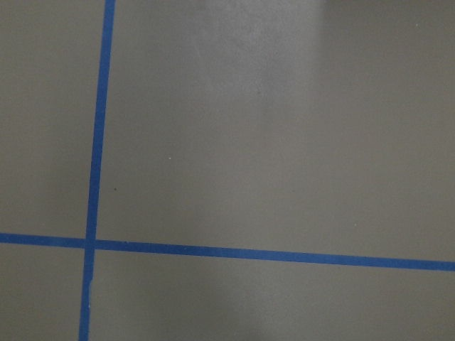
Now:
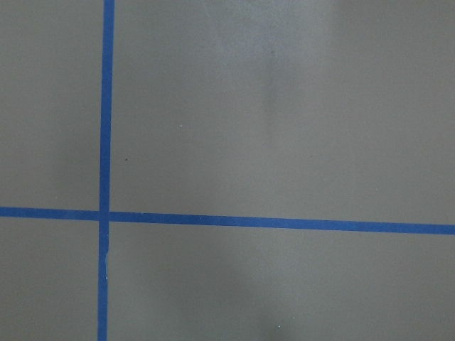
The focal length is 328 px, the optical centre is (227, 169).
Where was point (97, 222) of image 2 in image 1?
[82, 250]
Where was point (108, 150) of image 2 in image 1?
[98, 180]
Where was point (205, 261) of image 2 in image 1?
[188, 291]
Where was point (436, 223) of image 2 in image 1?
[410, 258]
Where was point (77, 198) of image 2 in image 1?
[64, 226]
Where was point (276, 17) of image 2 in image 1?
[263, 61]
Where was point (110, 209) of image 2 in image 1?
[96, 238]
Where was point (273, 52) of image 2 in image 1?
[259, 92]
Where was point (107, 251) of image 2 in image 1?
[91, 279]
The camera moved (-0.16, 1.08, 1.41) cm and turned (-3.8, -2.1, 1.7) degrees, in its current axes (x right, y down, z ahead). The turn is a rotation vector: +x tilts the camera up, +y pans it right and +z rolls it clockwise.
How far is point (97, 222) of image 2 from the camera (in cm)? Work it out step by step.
In image 1: (82, 250)
Lens distortion: small
Corrected for the turn = (82, 250) rotated by (3.8, 2.1, -1.7) degrees = (100, 230)
Parallax in y = 230 - 222 = 8 px, too small to triangulate
Estimated depth ≈ 32.9 cm
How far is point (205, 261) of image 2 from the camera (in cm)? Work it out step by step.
In image 1: (188, 291)
Lens distortion: small
Corrected for the turn = (188, 291) rotated by (3.8, 2.1, -1.7) degrees = (204, 267)
Parallax in y = 267 - 261 = 6 px, too small to triangulate
Estimated depth ≈ 33.4 cm
